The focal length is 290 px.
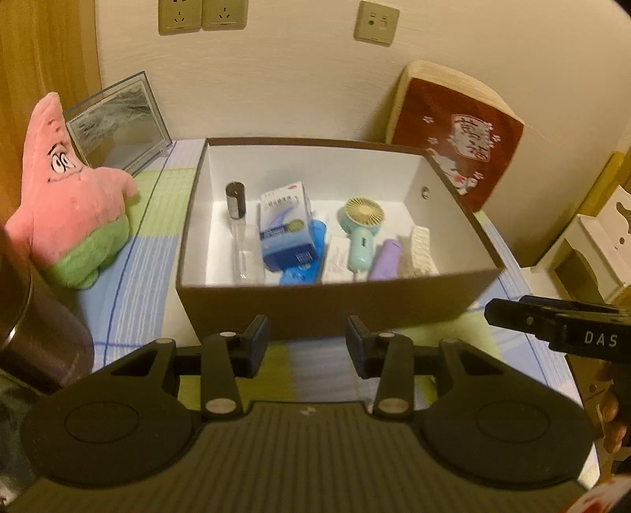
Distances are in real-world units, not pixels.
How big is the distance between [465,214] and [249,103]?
0.471m

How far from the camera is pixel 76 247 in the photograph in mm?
264

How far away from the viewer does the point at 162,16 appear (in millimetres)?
369

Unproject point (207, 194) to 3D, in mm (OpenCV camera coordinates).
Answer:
(-142, -79, 395)

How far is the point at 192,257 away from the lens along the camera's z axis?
11.29 inches

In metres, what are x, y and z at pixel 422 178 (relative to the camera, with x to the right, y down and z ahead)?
(0.190, -0.119, 0.452)

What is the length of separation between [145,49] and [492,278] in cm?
69.3

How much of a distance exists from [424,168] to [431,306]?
24.3 centimetres

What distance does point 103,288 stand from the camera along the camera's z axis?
32.7cm

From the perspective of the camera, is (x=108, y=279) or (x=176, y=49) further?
(x=176, y=49)

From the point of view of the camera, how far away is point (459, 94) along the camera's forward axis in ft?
1.279

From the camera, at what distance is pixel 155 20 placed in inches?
14.63

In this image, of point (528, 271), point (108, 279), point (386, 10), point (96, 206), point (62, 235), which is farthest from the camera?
point (528, 271)

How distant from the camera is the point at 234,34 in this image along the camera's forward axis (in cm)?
43.8

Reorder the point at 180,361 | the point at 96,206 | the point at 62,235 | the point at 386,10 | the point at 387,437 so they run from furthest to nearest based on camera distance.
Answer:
the point at 386,10
the point at 96,206
the point at 62,235
the point at 180,361
the point at 387,437

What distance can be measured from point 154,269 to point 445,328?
1.331ft

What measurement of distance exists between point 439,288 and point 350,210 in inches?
7.86

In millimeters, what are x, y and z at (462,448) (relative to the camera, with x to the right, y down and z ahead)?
(31, 39, 42)

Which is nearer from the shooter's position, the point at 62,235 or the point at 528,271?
the point at 62,235

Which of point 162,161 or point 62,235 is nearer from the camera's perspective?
point 62,235

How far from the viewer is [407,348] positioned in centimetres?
9.0

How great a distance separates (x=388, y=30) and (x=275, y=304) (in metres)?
0.576

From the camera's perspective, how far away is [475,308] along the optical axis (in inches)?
15.35
